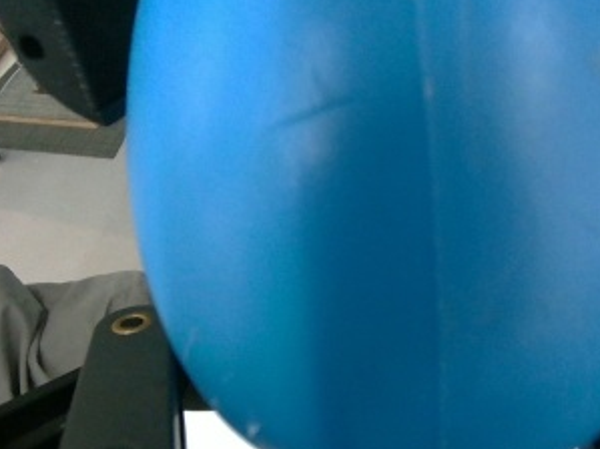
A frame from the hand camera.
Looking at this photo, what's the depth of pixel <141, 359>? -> approx. 7.3 cm
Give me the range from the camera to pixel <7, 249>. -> approx. 115.8 cm
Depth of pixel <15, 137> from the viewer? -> approx. 139.9 cm
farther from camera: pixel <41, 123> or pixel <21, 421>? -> pixel <41, 123>
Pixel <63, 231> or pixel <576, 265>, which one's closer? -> pixel <576, 265>
